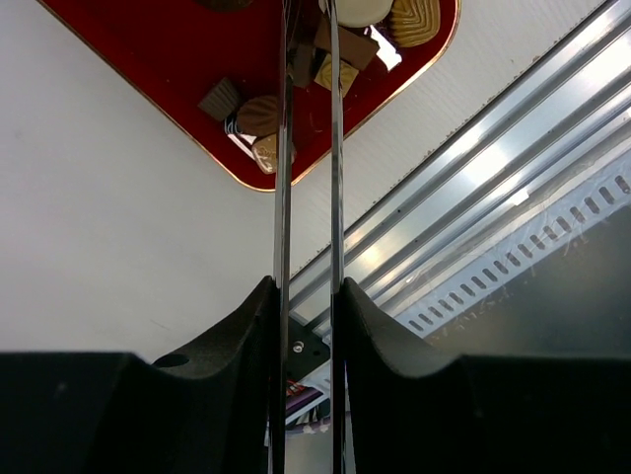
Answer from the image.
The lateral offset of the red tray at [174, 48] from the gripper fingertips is eight centimetres left.
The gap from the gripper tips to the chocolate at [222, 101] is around fourteen centimetres.
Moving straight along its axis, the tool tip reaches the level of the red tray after sixteen centimetres.
